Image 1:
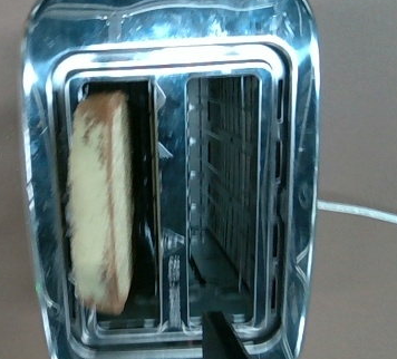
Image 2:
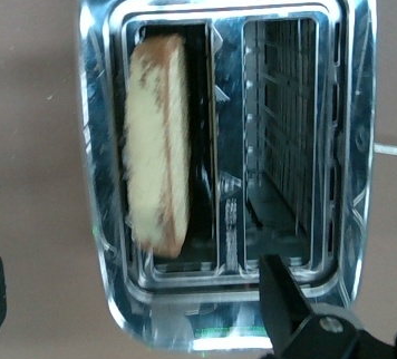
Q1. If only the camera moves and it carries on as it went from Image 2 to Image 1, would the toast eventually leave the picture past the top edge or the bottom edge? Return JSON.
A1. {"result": "the bottom edge"}

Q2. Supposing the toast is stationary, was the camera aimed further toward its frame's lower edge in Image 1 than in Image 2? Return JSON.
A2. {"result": "no"}

